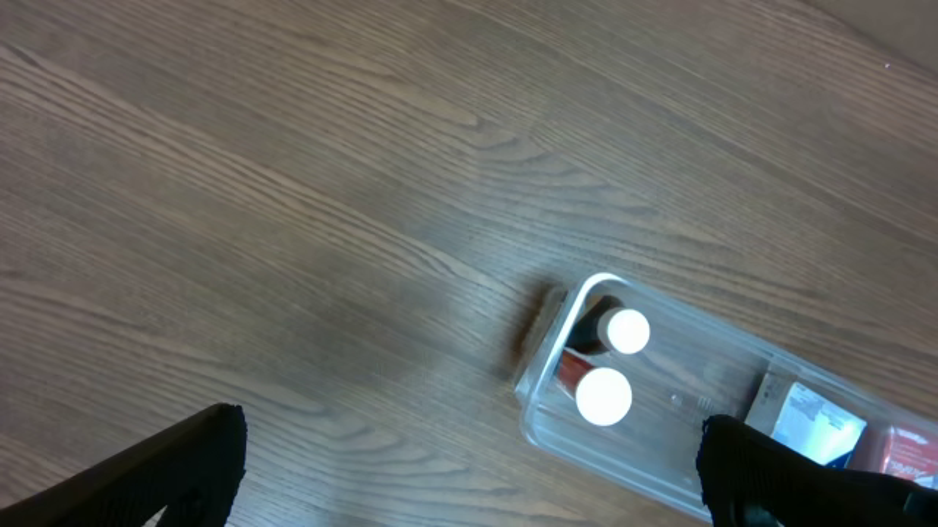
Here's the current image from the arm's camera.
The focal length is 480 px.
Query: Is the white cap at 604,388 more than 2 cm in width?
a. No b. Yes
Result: b
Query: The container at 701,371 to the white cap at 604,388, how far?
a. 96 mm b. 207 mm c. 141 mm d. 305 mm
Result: b
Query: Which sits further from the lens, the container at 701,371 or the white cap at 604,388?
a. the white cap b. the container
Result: b
